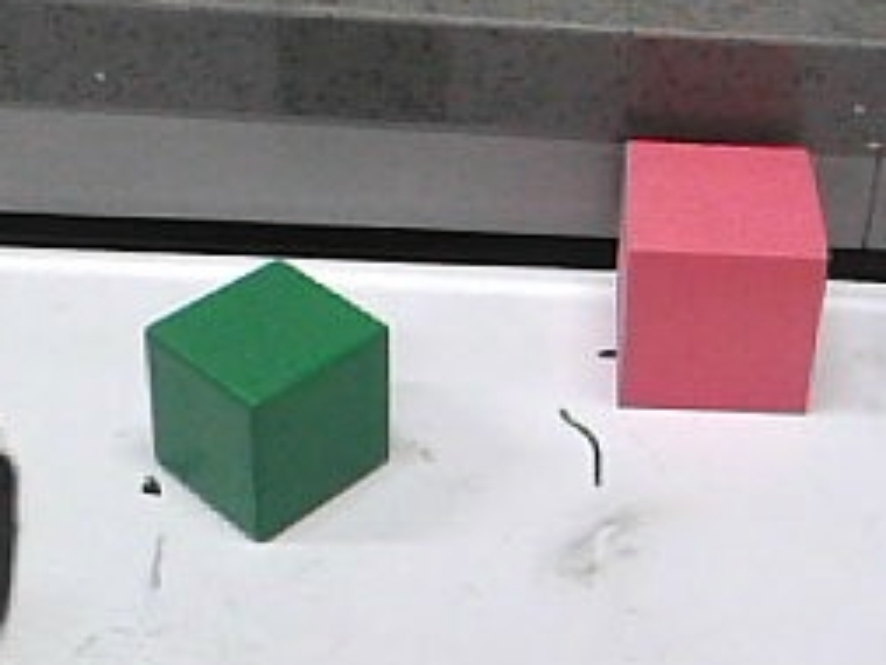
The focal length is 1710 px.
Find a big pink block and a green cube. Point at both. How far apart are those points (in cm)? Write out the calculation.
Big pink block: at (719, 218), depth: about 51.2 cm
Green cube: at (267, 376), depth: about 45.4 cm
Difference in the image plane: about 12.7 cm
Depth difference = 51.2 - 45.4 = 5.8 cm
Total distance = sqrt(difference in the image plane^2 + depth difference^2) = sqrt(12.7^2 + 5.8^2) = 14.0 cm
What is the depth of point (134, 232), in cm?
58.5
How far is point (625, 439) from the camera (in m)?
0.52
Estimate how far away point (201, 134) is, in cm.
56.4
